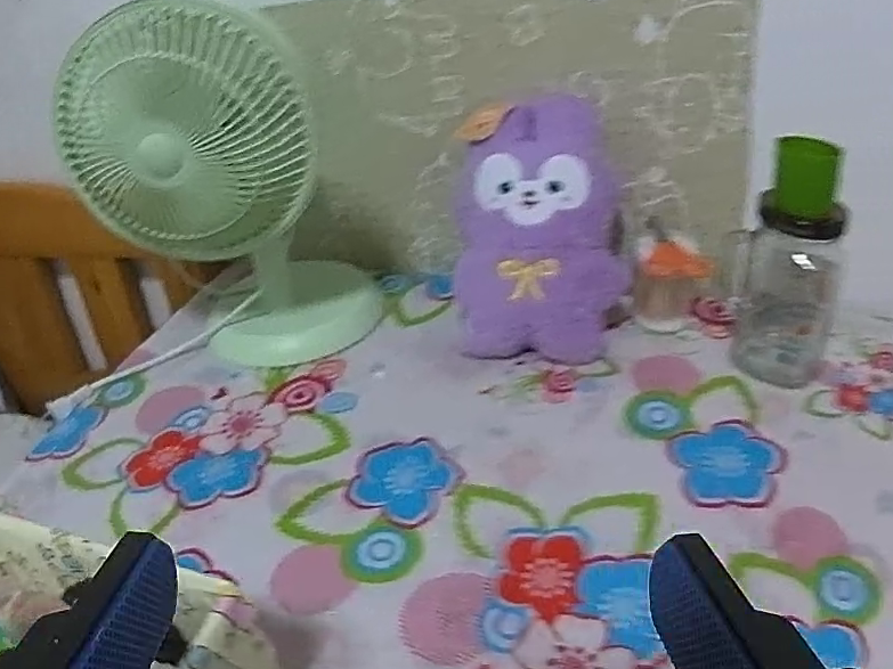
- the purple plush toy width estimate (inches): 4.8
- viewer distance to the purple plush toy (inches): 21.0
